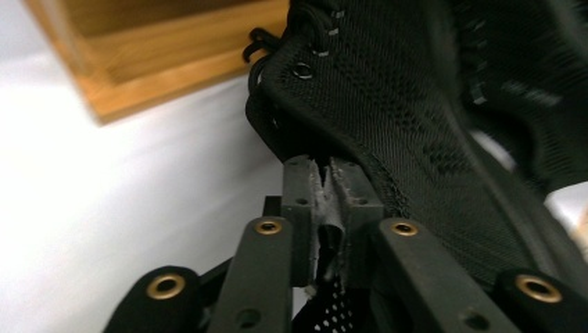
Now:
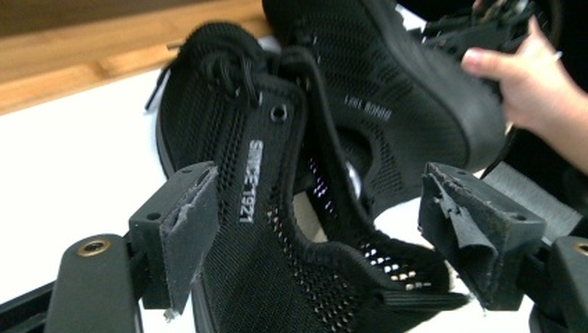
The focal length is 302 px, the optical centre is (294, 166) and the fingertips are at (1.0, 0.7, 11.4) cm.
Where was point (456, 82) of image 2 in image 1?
out of view
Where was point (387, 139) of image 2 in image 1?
[551, 124]
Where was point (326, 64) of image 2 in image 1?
[488, 49]
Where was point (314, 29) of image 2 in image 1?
[478, 15]
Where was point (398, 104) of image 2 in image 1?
[570, 91]
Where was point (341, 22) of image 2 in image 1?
[511, 8]
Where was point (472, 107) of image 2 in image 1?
out of view
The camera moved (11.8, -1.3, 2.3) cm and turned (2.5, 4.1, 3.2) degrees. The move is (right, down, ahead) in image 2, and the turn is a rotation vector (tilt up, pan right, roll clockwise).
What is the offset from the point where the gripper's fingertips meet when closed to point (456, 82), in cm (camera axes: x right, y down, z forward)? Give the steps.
In image 1: out of view, so can't triangulate
Estimated depth ≈ 23.1 cm
Right of the camera ≈ 12.6 cm
Down from the camera ≈ -6.5 cm
From the fingertips = (right, down, depth) − fingertips = (12.6, -6.5, 23.1) − (1.0, 0.7, 11.4) = (11.6, -7.2, 11.7) cm
Between the fingers? no
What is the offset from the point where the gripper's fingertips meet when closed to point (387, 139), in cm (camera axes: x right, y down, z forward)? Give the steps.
In image 1: (551, 124)
Lens distortion: small
Without the rotation = (551, 124) rotated by (-2.5, -4.1, -3.2) degrees = (512, 126)
Disparity in x = 512 − 387 = 125 px
Pixels from centre = 512 − 294 = 218 px
Depth = (focal length × move right − pixels from centre × move ahead) ÷ disparity = (302 × 11.8 − 218 × 2.3) ÷ 125 = (3563.6 − 501.4) ÷ 125 = 3062.2 ÷ 125 = 24.5 cm
Right of the camera = (x − centre x) × depth ÷ focal length = (387 − 294) × 24.5 ÷ 302 = 7.5 cm
Down from the camera = (y − centre y) × depth ÷ focal length = (139 − 166) × 24.5 ÷ 302 = -2.2 cm
From the fingertips = (right, down, depth) − fingertips = (7.5, -2.2, 24.5) − (1.0, 0.7, 11.4) = (6.5, -2.9, 13.1) cm
Between the fingers? no
